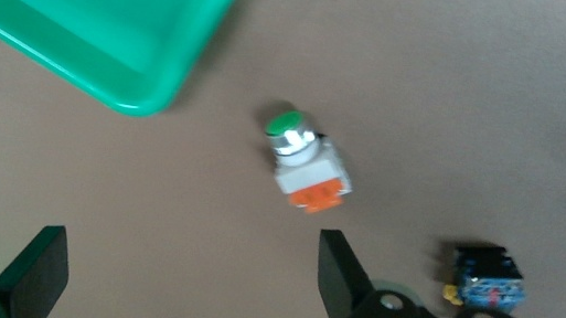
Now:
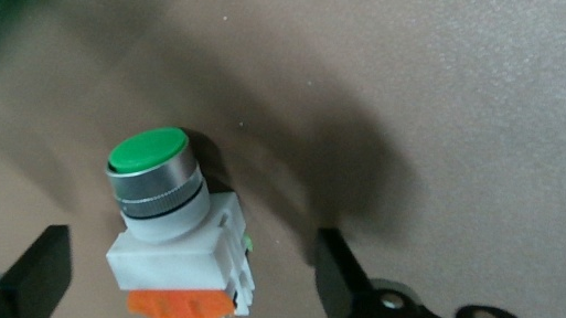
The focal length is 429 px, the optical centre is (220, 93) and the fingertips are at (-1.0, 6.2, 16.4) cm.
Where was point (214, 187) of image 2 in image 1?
[319, 135]
